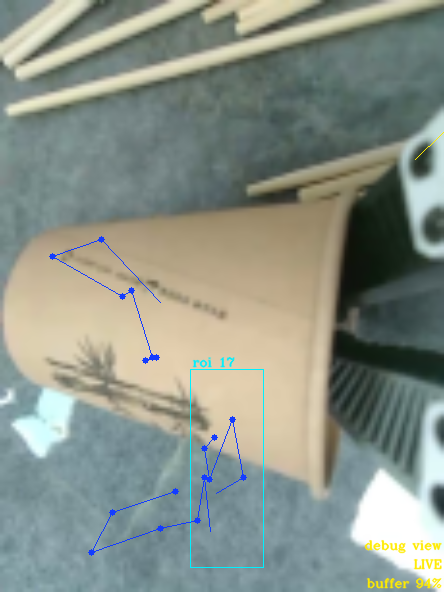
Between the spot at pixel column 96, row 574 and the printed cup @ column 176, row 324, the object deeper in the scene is the spot at pixel column 96, row 574.
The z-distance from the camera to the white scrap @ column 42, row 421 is 7.2 inches.
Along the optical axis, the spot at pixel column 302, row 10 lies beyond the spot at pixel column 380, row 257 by 2.6 inches.
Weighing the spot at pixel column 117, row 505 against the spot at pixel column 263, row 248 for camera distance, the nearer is the spot at pixel column 263, row 248.
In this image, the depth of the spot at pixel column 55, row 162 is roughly 6.9 inches.
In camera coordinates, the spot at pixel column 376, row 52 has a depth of 5.8 inches.
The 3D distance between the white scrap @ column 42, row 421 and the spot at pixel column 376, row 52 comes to 7.7 inches.
